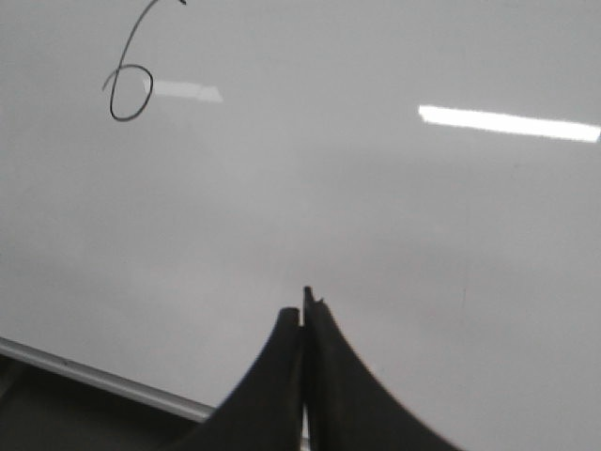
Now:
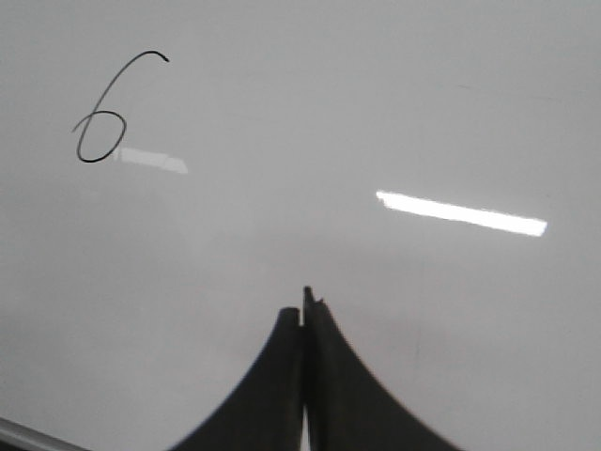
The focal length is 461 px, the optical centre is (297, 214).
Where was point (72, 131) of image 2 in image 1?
[102, 88]
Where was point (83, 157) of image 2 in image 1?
[116, 115]
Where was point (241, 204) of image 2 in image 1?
[278, 153]
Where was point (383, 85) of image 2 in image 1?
[422, 9]
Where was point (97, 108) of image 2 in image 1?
[122, 62]
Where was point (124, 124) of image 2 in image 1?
[151, 78]
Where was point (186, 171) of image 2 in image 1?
[219, 122]
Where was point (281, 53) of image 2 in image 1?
out of view
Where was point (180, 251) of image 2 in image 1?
[222, 204]
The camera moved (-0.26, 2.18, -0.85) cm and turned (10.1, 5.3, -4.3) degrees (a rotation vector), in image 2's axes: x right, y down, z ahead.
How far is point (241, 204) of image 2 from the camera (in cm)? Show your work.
Same point in image 1: (278, 153)
Lens distortion: small
Corrected for the turn = (278, 153) rotated by (-10.1, -5.3, 4.3) degrees = (237, 232)
Parallax in y = 232 − 204 = 28 px
Pixels from centre = 232 − 214 = 18 px
Depth = (focal length × move down − pixels from centre × move ahead) ÷ parallax = (461 × 2.18 − 18 × (-0.85)) ÷ 28 = (1004.98 − (-15.3)) ÷ 28 = 1020.28 ÷ 28 = 36.4 cm
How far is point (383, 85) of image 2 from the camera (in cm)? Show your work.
Same point in image 1: (422, 9)
Lens distortion: small
Corrected for the turn = (422, 9) rotated by (-10.1, -5.3, 4.3) degrees = (382, 111)
Parallax in y = 111 − 85 = 26 px
Pixels from centre = 111 − 214 = -103 px
Depth = (focal length × move down − pixels from centre × move ahead) ÷ parallax = (461 × 2.18 − (-103) × (-0.85)) ÷ 26 = (1004.98 − 87.55) ÷ 26 = 917.43 ÷ 26 = 35.3 cm
